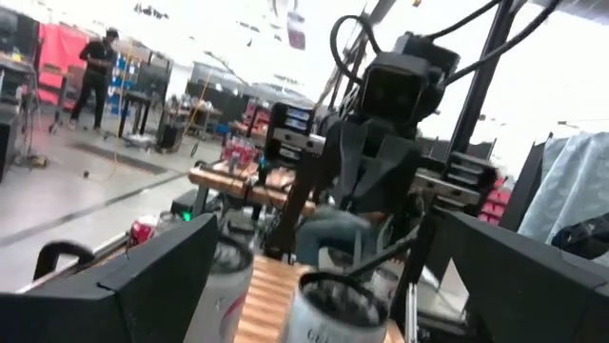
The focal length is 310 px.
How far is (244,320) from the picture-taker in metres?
0.39

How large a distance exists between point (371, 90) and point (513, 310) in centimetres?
20.1

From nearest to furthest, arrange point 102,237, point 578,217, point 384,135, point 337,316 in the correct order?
point 337,316
point 384,135
point 578,217
point 102,237

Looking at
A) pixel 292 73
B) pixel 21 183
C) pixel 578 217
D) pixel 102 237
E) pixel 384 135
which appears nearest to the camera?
pixel 384 135

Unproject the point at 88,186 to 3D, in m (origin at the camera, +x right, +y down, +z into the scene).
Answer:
(-2.319, 0.129, 3.245)

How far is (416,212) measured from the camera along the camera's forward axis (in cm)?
227.9

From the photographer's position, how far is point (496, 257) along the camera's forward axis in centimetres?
8.2

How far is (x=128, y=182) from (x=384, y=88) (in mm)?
4125

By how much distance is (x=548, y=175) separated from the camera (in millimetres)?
2196

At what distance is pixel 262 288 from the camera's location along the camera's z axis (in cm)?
46.6

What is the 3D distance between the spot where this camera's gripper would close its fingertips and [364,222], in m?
2.09

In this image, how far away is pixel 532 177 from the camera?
2537 millimetres

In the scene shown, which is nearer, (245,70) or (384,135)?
(384,135)

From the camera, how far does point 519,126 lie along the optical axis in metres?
3.92

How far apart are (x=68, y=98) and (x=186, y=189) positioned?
2634 mm

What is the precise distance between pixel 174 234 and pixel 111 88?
610.3cm

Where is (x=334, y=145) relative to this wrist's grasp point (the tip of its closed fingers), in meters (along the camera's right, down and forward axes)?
(0.012, -0.042, 0.134)

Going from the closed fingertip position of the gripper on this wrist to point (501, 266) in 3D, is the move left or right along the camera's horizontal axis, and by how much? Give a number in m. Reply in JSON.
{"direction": "right", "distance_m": 0.041}

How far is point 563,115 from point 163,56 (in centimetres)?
584.6

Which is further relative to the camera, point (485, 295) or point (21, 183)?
point (21, 183)

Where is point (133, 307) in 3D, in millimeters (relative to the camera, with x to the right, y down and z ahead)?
(-36, 27, 63)

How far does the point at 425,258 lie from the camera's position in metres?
0.80

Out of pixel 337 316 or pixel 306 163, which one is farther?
pixel 306 163

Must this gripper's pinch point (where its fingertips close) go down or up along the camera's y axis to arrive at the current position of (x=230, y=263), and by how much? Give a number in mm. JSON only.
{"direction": "down", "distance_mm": 34}

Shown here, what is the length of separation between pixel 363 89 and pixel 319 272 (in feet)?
0.49

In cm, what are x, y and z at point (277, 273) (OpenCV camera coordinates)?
(-4.9, 16.9, 52.1)

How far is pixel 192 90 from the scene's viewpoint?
526.7 centimetres
